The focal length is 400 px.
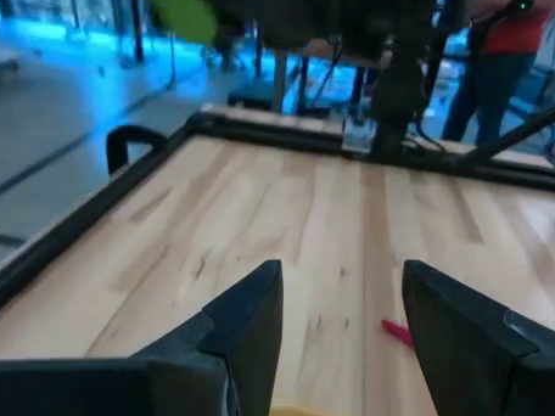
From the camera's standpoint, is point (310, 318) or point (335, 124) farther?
point (335, 124)

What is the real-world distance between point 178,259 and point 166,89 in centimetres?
385.4

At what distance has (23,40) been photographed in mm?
4434

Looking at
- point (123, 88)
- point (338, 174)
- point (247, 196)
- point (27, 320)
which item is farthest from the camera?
point (123, 88)

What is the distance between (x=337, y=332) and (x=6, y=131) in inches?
125.82

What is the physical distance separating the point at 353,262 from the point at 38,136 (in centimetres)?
295.9

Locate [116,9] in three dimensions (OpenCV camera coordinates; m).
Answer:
(-1.694, -2.102, 4.292)

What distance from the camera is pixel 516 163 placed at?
74.2cm

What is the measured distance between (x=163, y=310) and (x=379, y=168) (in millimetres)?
463

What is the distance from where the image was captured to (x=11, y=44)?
166.07 inches

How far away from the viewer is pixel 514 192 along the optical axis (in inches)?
26.06

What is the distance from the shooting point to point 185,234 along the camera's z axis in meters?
0.489

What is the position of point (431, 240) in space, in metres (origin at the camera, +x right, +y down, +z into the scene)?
(0.208, 0.043, 0.517)

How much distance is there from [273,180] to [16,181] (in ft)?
7.136

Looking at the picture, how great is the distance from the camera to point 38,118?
3090 millimetres

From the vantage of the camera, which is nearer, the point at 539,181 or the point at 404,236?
the point at 404,236

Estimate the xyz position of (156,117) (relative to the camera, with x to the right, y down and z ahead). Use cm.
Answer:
(-97.2, -73.3, 327.4)

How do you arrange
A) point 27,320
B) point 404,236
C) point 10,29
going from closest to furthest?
point 27,320 < point 404,236 < point 10,29

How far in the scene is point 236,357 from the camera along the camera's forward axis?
6.3 centimetres

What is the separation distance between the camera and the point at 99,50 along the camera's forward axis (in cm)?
479.4

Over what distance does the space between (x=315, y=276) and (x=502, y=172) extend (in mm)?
477

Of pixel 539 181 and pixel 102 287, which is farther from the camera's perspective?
pixel 539 181

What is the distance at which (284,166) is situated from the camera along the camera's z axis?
26.64 inches
